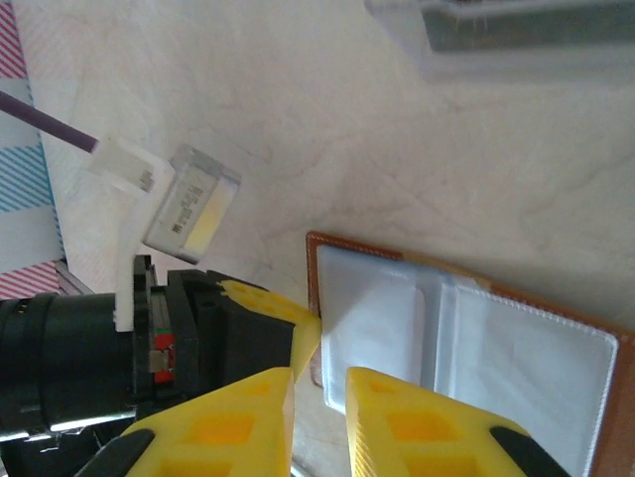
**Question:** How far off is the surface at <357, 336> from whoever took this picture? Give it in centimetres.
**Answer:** 20.4

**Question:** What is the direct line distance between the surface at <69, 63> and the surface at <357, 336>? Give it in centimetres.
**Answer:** 38.8

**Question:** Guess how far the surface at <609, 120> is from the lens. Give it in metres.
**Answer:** 0.122

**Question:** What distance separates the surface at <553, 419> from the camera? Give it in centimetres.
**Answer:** 15.5

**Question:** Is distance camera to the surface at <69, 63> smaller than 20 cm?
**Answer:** no

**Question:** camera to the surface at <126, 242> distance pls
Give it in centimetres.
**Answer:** 14.9

